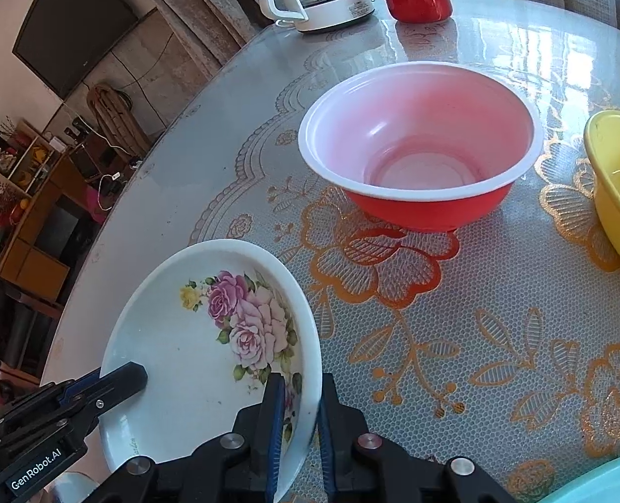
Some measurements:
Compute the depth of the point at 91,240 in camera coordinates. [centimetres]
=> 212.4 cm
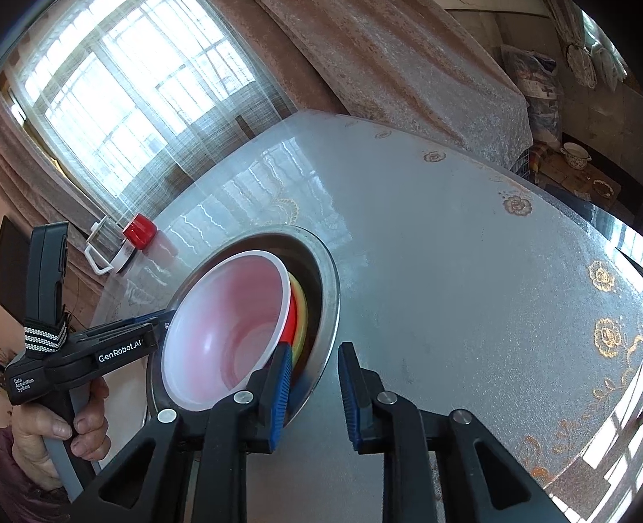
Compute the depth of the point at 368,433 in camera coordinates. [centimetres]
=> 6.2 cm
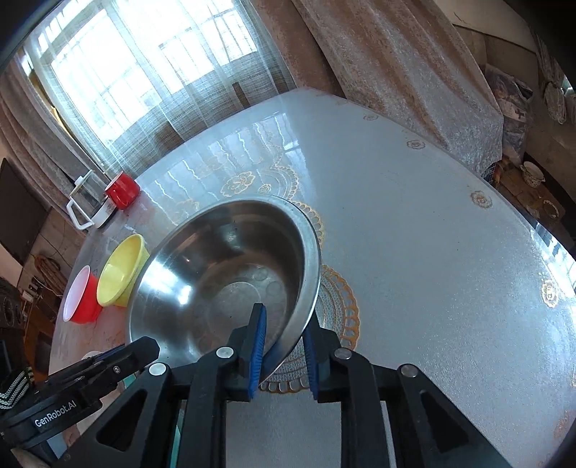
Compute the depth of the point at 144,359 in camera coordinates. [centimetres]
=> 11.8 cm
